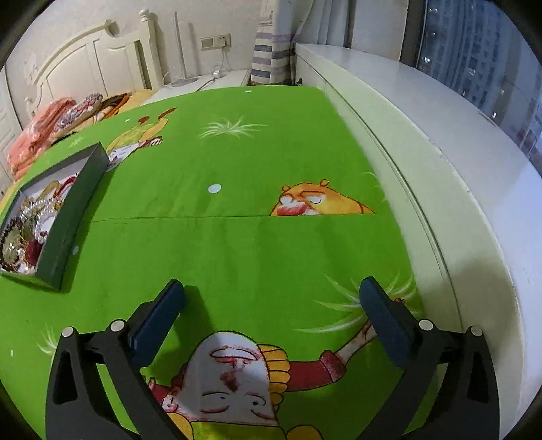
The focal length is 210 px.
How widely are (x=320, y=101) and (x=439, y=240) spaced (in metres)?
0.261

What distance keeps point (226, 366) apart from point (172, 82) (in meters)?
1.353

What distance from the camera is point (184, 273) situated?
0.386 ft

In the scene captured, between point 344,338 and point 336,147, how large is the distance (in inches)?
6.61

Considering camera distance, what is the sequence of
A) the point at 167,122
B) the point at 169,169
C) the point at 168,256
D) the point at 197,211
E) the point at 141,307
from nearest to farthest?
the point at 141,307
the point at 168,256
the point at 197,211
the point at 169,169
the point at 167,122

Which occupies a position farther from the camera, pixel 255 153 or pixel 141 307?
pixel 255 153

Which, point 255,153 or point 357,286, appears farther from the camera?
point 255,153

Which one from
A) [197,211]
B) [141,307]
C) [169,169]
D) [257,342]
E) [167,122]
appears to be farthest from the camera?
[167,122]

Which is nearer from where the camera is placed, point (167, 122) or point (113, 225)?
point (113, 225)

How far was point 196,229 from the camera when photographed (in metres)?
0.136

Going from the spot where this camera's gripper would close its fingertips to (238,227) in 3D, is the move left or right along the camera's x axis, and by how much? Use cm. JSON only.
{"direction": "left", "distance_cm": 2.3}

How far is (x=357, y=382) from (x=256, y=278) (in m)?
0.084

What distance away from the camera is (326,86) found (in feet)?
0.924

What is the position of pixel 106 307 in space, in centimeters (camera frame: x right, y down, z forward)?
(-11.3, 5.7, 10.0)

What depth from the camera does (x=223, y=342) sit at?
9.5 cm

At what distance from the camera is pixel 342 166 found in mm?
172

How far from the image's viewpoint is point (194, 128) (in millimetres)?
221

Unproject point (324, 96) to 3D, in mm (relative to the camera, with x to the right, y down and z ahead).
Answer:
(82, -203, 283)

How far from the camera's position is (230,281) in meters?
0.116

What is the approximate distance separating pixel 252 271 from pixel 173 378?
80mm

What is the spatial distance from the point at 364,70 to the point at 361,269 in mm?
189

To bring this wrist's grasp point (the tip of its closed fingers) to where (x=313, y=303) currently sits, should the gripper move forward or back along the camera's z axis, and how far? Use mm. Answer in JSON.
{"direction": "back", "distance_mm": 22}

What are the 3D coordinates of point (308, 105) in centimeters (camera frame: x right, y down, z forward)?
(5.0, -16.6, 25.7)

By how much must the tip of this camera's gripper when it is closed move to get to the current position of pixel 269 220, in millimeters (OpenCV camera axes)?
(-3, -39, 10)

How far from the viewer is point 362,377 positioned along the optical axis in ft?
0.265

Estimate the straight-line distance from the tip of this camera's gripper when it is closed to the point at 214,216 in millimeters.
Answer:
60

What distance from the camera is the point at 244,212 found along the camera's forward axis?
14.4 cm
